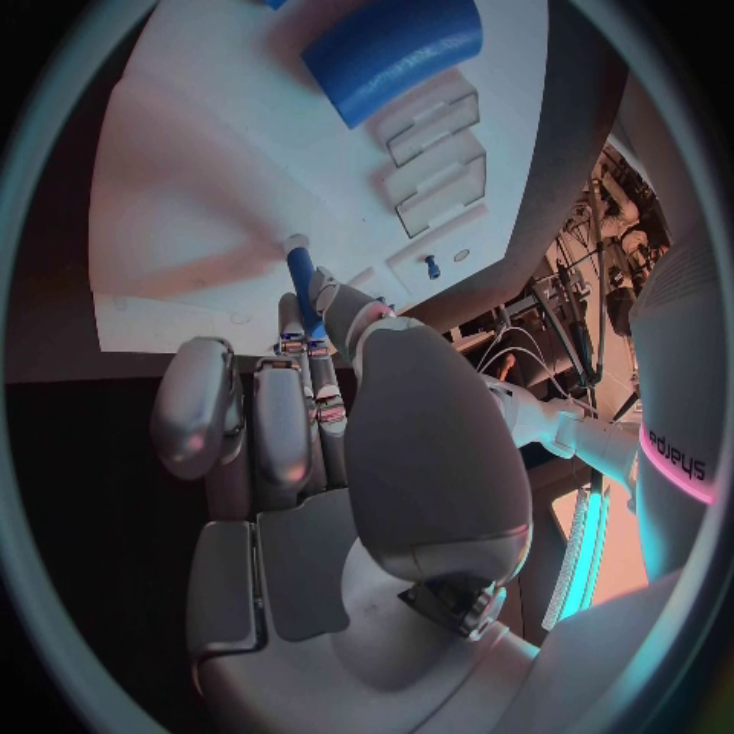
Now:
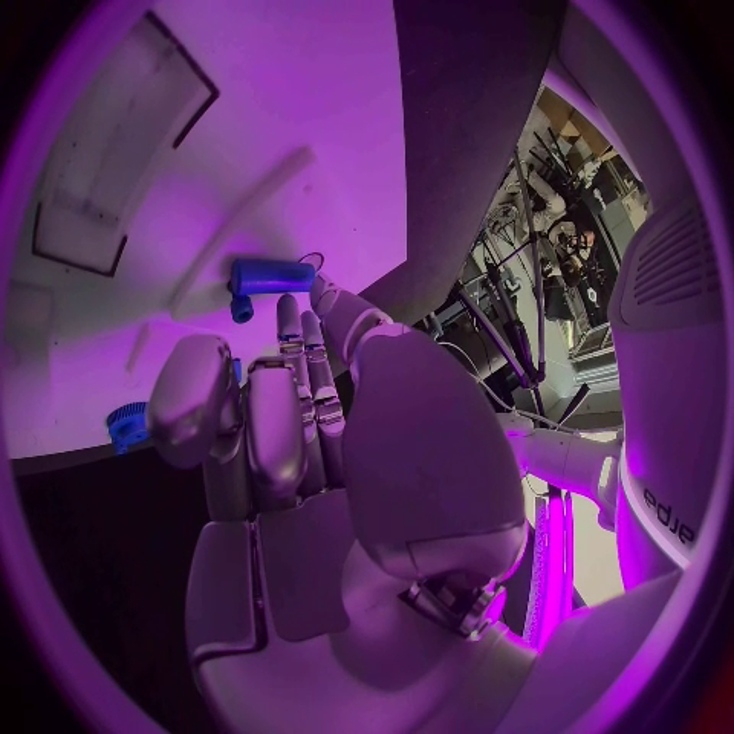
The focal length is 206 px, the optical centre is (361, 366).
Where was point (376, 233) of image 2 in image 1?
[493, 242]
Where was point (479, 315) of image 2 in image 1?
[549, 313]
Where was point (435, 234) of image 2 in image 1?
[522, 244]
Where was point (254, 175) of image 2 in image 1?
[459, 211]
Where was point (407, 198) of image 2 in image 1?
[512, 225]
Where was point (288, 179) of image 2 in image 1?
[471, 217]
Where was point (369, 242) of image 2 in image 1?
[488, 247]
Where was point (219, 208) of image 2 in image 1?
[439, 221]
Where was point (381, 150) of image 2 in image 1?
[508, 206]
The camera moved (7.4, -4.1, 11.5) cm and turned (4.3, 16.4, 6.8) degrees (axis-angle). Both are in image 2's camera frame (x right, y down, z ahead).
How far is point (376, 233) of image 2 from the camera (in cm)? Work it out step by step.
Same point in image 1: (493, 242)
Lens distortion: too large to triangulate
Depth ≈ 15.0 cm
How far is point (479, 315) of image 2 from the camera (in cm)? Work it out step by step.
Same point in image 1: (549, 313)
Lens distortion: too large to triangulate
Depth ≈ 53.2 cm
